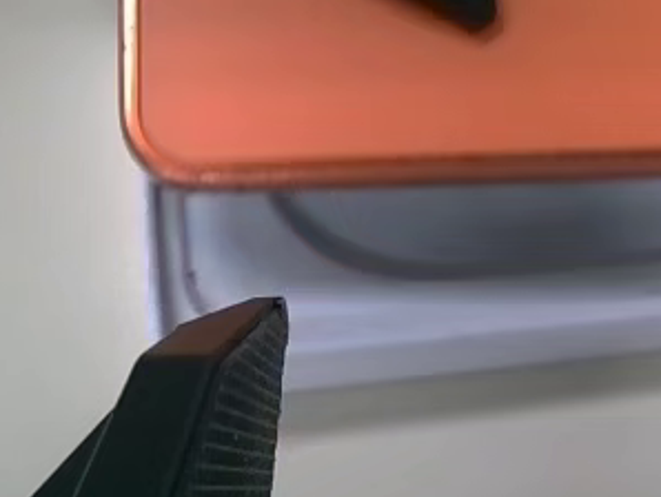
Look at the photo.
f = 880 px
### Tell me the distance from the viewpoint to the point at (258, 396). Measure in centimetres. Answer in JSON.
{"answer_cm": 8.8}

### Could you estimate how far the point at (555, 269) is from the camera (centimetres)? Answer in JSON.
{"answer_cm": 18.1}

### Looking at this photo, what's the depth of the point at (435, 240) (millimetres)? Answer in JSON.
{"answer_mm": 182}

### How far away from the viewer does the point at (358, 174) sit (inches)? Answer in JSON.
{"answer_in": 5.7}

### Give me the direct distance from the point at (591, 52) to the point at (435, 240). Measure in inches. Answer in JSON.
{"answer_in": 2.0}

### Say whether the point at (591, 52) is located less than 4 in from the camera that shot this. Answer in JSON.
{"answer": false}

